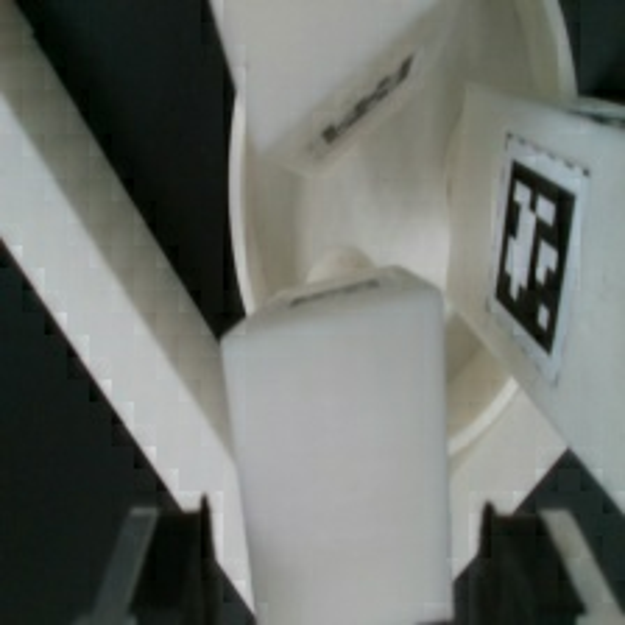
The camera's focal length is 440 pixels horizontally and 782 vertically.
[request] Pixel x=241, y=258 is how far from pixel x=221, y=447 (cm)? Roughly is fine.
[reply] around 4 cm
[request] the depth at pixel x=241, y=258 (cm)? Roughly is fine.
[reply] around 13 cm
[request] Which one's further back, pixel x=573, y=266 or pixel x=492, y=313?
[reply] pixel x=492, y=313
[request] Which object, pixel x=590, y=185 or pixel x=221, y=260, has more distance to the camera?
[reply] pixel x=221, y=260
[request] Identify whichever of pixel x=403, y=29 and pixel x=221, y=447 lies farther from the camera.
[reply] pixel x=221, y=447
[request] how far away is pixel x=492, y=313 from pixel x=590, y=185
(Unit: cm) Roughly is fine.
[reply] around 3 cm
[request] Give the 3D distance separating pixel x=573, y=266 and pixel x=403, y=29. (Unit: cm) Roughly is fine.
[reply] around 5 cm
